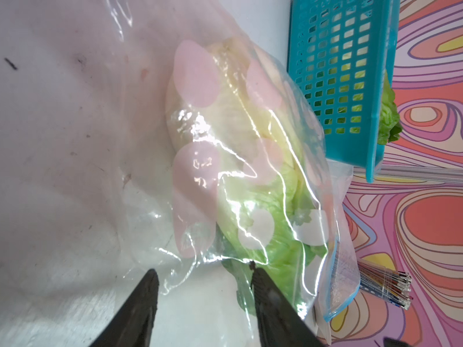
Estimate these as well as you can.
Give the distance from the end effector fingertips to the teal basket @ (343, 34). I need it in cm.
26.7

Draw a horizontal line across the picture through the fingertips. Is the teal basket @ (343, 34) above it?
yes

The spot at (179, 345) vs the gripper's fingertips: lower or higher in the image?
lower

